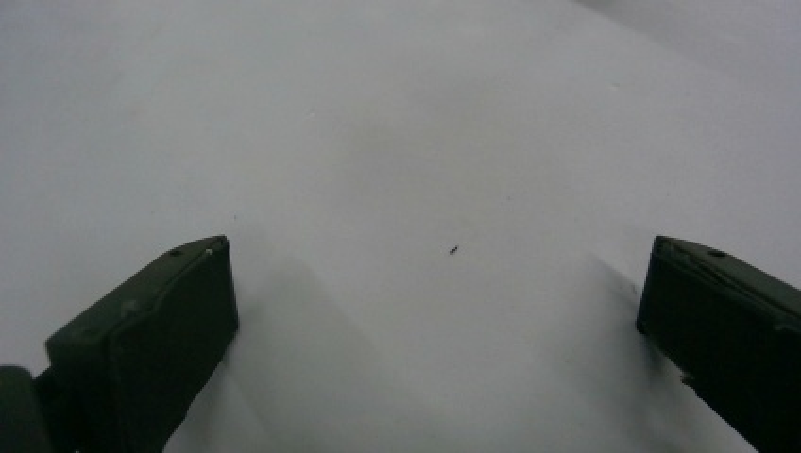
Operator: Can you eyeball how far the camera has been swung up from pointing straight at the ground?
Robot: around 26°
